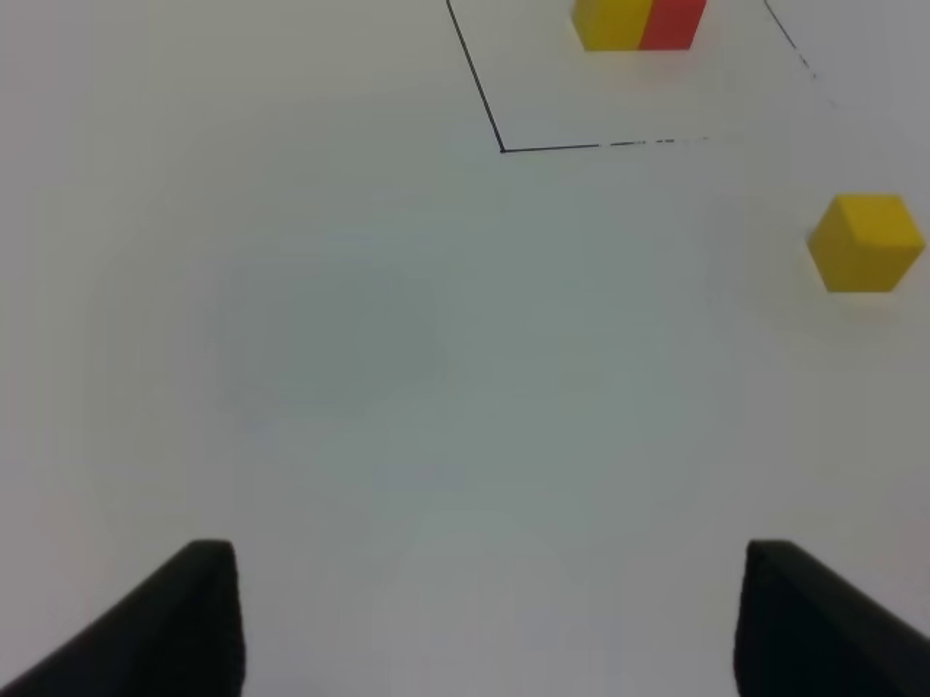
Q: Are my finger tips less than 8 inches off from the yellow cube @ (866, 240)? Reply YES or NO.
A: NO.
